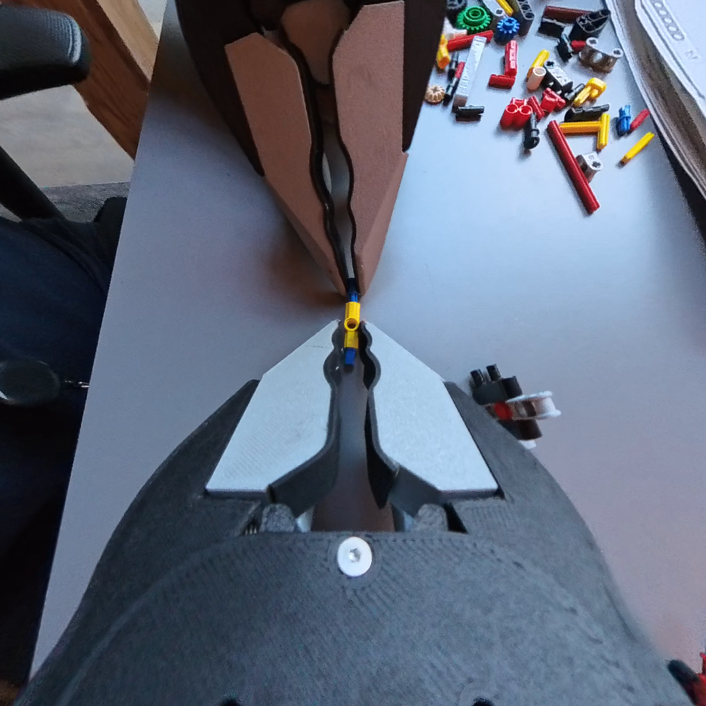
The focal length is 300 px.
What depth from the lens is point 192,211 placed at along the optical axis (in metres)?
0.178

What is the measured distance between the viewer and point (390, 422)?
0.081 metres

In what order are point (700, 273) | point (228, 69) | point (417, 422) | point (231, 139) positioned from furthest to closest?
point (231, 139), point (700, 273), point (228, 69), point (417, 422)

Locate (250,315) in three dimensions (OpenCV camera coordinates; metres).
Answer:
(-0.055, -0.020, 0.160)

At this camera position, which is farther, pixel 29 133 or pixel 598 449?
pixel 29 133

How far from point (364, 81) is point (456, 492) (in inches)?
5.31

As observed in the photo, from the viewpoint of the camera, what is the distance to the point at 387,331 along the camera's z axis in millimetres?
155

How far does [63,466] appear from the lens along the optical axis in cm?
19.2

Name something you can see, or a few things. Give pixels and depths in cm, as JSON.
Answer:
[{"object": "yellow connector", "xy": [351, 325], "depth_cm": 14.9}]

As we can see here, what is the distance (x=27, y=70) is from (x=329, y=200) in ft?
1.085

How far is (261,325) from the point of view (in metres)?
0.159

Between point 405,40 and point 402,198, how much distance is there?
77 millimetres

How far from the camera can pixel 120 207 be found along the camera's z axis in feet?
1.054

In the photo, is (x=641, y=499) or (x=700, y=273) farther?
(x=700, y=273)

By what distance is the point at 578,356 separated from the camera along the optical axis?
146mm

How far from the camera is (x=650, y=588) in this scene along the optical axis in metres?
0.122

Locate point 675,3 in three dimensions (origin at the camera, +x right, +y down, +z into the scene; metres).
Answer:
(0.208, -0.226, 0.191)

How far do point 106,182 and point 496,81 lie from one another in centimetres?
138.0
